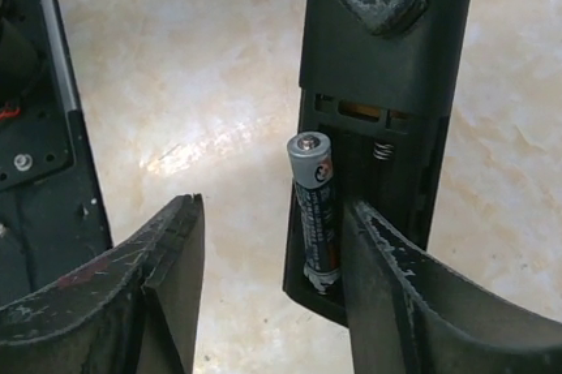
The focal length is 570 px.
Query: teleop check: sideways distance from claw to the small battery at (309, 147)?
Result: Right: 0.010 meters
